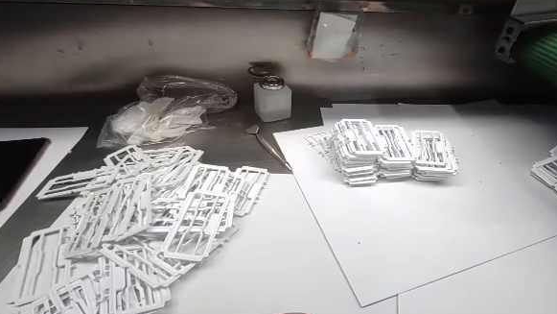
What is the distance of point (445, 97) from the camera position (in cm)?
56.0

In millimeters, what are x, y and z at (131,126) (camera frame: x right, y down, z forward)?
(-216, -61, 469)

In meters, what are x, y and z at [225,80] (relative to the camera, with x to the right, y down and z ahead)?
(-0.092, -0.175, 0.513)

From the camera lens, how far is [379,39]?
448mm

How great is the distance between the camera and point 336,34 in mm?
388

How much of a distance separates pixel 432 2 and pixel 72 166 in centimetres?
65.5

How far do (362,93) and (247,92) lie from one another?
21.8 centimetres

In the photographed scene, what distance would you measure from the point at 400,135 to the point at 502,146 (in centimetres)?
20.4

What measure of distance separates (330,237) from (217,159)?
21.6cm

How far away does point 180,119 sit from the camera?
48.2cm

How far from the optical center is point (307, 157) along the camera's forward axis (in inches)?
18.06

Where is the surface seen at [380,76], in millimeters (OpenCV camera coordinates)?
(186, -193, 511)

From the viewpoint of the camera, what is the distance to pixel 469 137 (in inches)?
19.21

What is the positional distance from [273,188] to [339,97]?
28.0 cm

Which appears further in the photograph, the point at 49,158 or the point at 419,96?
the point at 419,96

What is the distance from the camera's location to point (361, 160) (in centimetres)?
38.8

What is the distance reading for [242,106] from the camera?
55.7 cm

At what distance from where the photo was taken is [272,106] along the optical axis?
502 mm

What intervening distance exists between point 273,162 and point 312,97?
0.683ft
